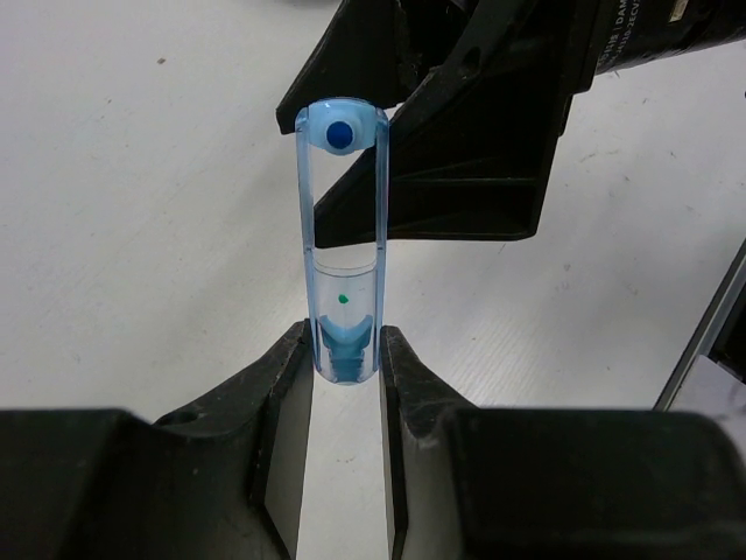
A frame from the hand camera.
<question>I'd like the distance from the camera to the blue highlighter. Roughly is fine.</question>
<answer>13 cm.</answer>
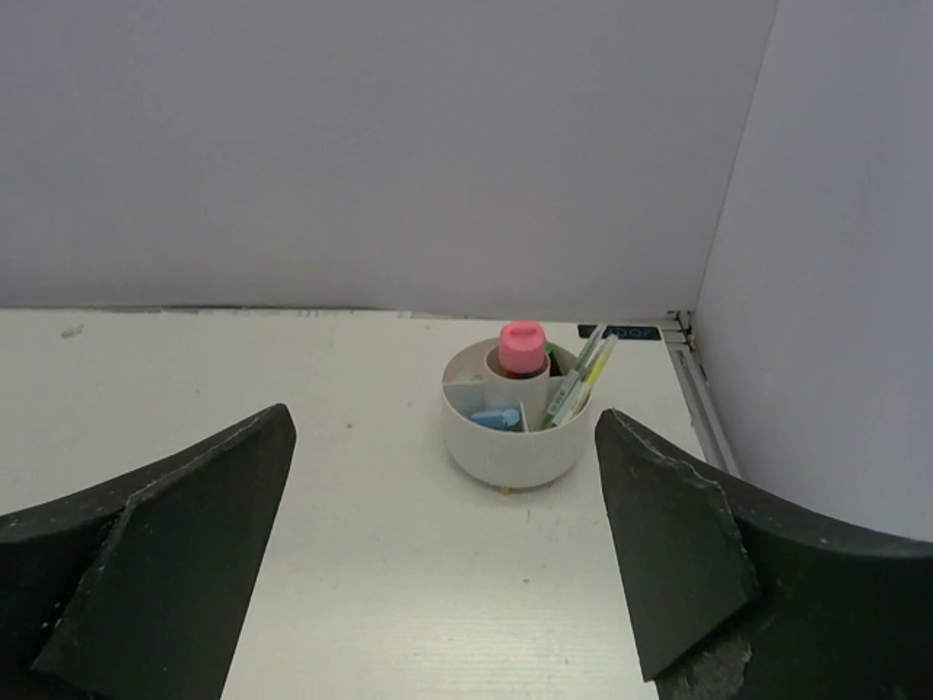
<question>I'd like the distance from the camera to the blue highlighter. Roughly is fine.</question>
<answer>53 cm.</answer>
